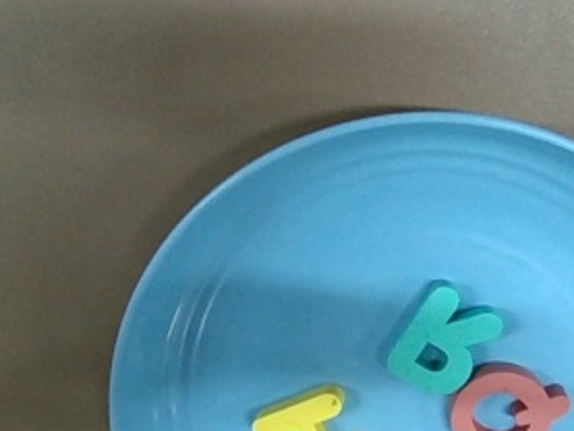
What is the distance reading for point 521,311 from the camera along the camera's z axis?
0.807 ft

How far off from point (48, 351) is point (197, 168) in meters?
0.083

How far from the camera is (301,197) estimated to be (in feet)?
0.797

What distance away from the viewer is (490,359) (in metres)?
0.251

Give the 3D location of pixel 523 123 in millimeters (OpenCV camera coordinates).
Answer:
(71, -28, 236)

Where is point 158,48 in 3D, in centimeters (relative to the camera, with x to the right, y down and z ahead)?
(-3.8, -5.0, 24.9)

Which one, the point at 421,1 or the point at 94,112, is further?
the point at 94,112

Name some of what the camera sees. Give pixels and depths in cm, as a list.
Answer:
- round ridged sky-blue plate [206,361]: 26.3 cm

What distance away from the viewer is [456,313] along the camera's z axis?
0.248m

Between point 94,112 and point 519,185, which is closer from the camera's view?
point 519,185

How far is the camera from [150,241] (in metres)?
0.264

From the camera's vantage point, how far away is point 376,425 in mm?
263

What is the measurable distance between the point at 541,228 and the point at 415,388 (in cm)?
6.7

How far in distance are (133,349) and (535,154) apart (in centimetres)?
13.3

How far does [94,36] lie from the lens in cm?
25.1

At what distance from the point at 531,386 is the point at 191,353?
10.9cm

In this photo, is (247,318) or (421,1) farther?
(247,318)

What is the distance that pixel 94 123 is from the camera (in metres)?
0.258
